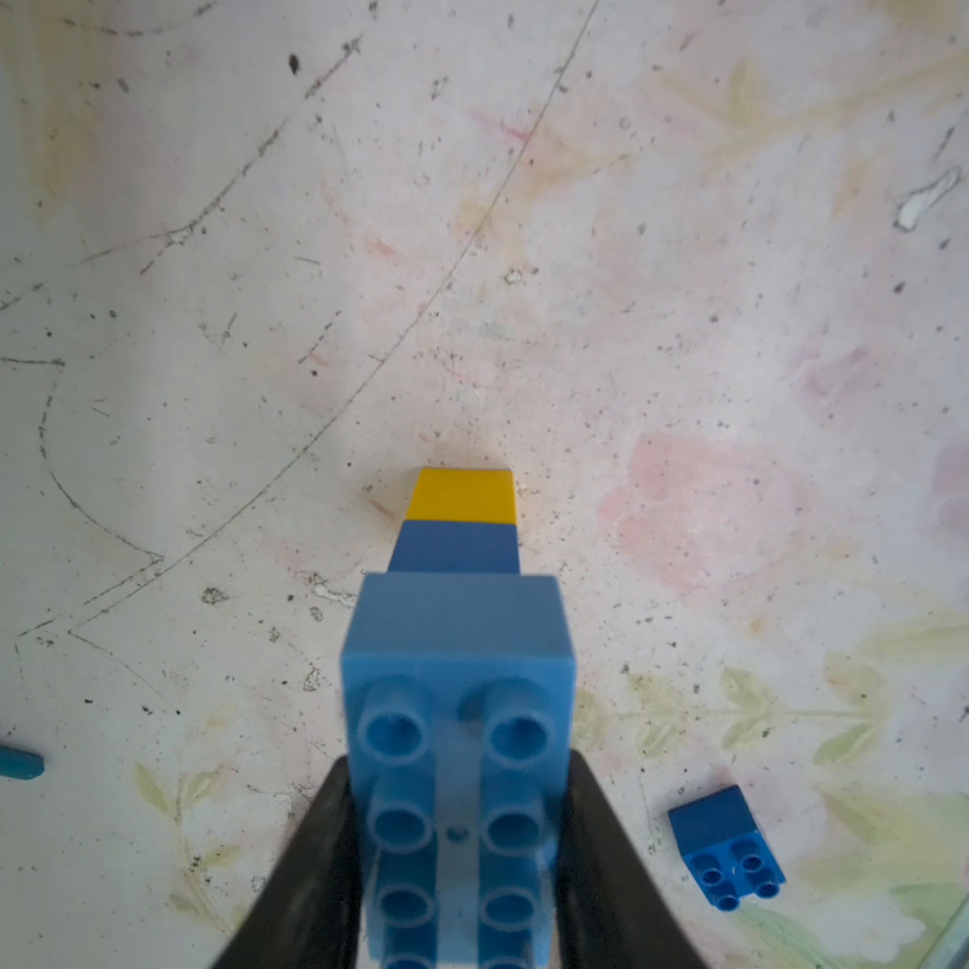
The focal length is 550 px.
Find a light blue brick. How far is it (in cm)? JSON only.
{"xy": [460, 667], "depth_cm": 7.3}
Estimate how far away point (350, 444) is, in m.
0.187
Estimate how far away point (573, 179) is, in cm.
15.6
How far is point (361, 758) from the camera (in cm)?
7.7
